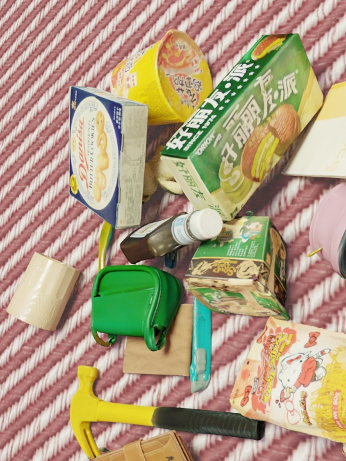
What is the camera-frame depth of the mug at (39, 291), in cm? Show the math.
Opposite edges: (57, 260), (28, 324)
True span across the line of sight ~ 11.4 cm
Apparent span = sqrt((57 - 28)**2 + (324 - 260)**2) = 70 px
Focal length ~ 590 px
Distance = focal length * true span / apparent span = 590 * 11.4 / 70 = 96.1 cm
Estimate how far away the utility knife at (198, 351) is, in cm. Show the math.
Opposite edges: (202, 303), (198, 391)
True span across the line of sight ~ 12.1 cm
Apparent span = sqrt((202 - 198)**2 + (391 - 303)**2) = 88 px
Distance = focal length * true span / apparent span = 590 * 12.1 / 88 = 81.1 cm
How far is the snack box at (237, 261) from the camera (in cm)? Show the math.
Opposite edges: (185, 275), (286, 274)
True span across the line of sight ~ 13.2 cm
Apparent span = sqrt((286 - 185)**2 + (275 - 274)**2) = 101 px
Distance = focal length * true span / apparent span = 590 * 13.2 / 101 = 77.1 cm
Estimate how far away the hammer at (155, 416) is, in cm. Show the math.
Opposite edges: (78, 378), (263, 437)
True span across the line of sight ~ 26.4 cm
Apparent span = sqrt((263 - 78)**2 + (437 - 378)**2) = 194 px
Distance = focal length * true span / apparent span = 590 * 26.4 / 194 = 80.3 cm
